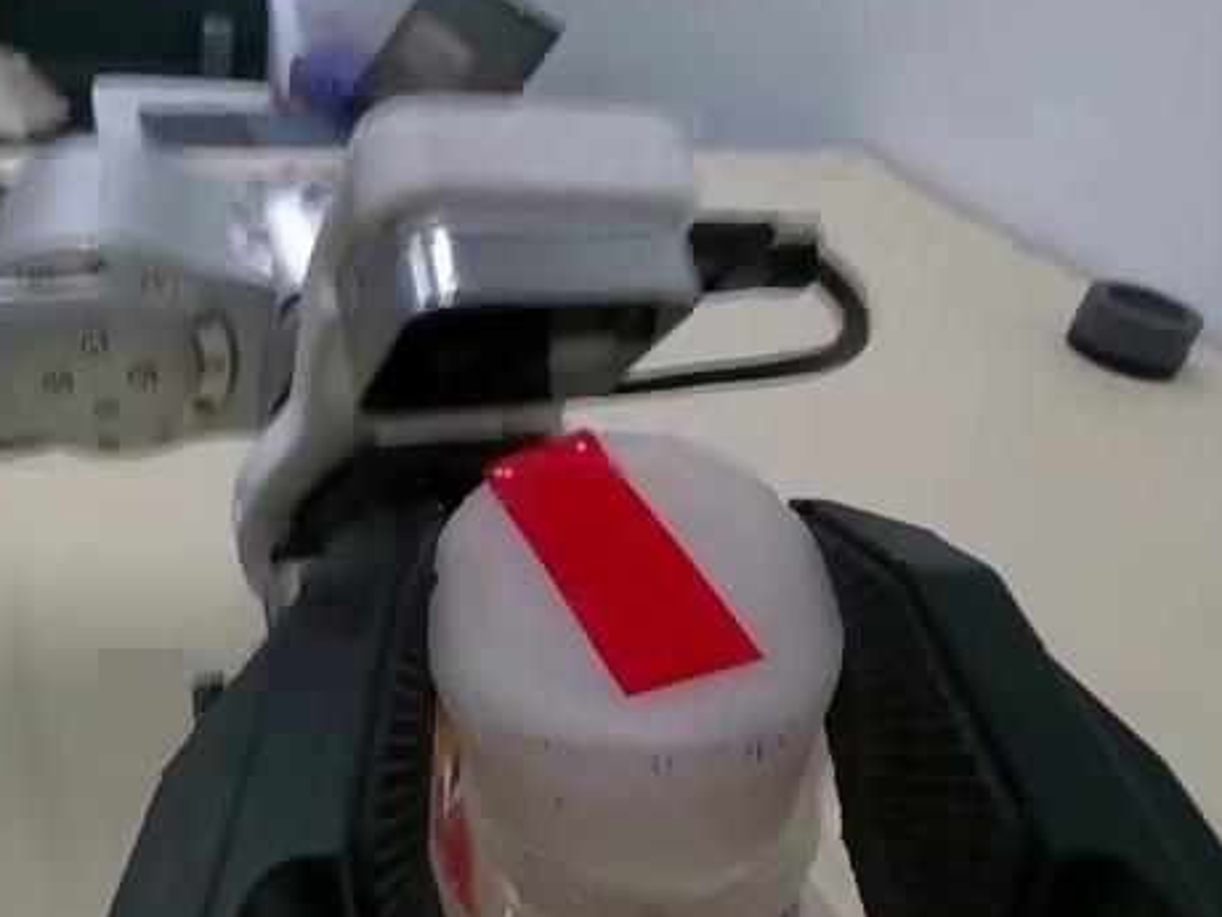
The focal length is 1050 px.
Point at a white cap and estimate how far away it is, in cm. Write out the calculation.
Pixel: (644, 819)
Opposite edges: (442, 697), (830, 697)
Size in the image = 830 − 442 = 388 px
Real size ≈ 3.0 cm
Depth = focal length × real size / size in the image = 1050 × 3.0 / 388 = 8.1 cm
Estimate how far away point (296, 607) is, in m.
0.079
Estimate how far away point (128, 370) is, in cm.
21.0
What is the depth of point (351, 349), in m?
0.142
